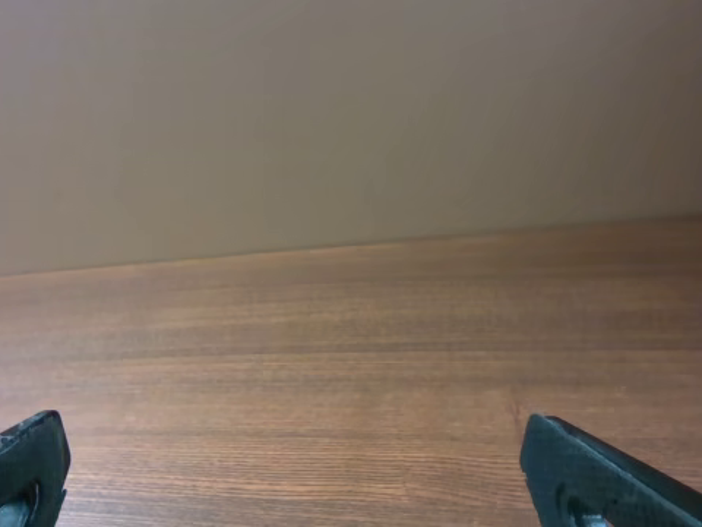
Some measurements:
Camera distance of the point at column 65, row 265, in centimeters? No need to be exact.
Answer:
67 cm, roughly.
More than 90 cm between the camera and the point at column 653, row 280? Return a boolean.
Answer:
False
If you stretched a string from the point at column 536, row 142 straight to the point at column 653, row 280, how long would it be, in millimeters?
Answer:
My estimate is 190 mm.
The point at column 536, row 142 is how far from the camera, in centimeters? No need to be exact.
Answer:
It's roughly 56 cm from the lens.
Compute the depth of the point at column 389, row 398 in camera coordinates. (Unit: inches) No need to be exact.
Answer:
The depth is 15 in.
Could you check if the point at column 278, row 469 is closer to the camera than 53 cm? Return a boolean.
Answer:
True
